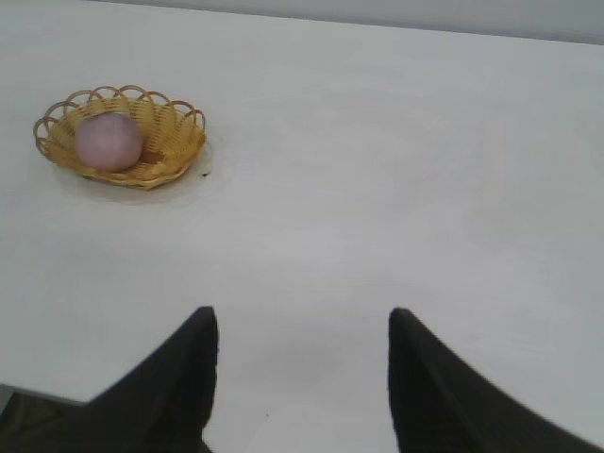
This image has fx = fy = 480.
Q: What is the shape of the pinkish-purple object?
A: Rounded and lumpy
Q: Say whether the spot at (162, 188) sits closer to the lens than the spot at (432, 262) does.
A: No.
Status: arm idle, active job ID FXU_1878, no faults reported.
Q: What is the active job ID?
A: The active job ID is FXU_1878.
Q: Find the distance between the point near (109, 142) and the camera. Reply in plain English.
A: The picture puts the point near (109, 142) at a depth of 17.4 inches.
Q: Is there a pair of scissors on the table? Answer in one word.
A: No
Q: Estimate depth: the basket near (176, 142). Reply in plain English.
A: The depth of the basket near (176, 142) is 19.2 inches.
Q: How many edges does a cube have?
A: Twelve edges
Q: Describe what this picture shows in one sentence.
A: A small woven basket holding a pinkish-purple object sits on a white table, with two black gripper fingers at the bottom of the view.
